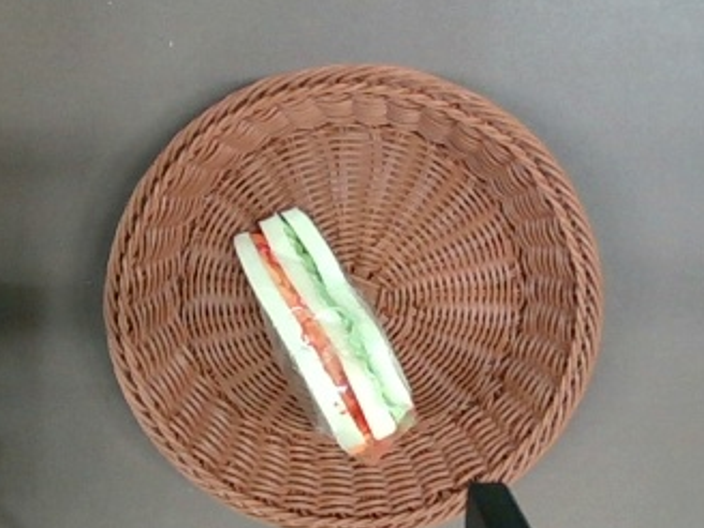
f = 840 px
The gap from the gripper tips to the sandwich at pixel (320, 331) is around 29.3 cm.
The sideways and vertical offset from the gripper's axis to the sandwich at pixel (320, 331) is 0.5 cm right and 6.0 cm down.
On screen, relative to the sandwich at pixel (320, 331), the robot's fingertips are lower.
